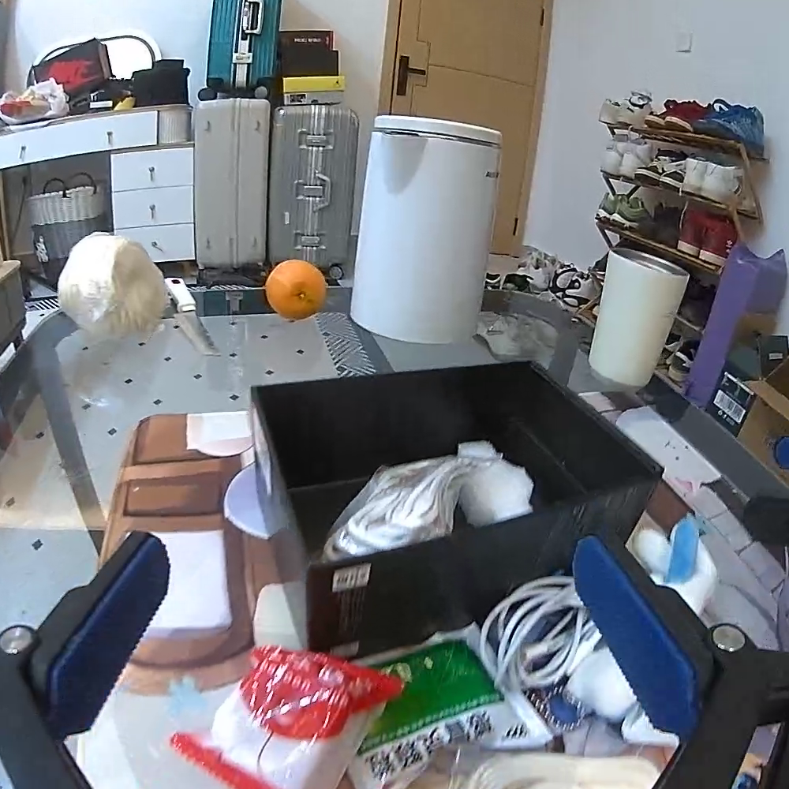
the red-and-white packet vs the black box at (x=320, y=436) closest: The red-and-white packet
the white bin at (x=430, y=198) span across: 13cm
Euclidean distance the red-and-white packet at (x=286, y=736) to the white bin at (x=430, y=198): 43cm
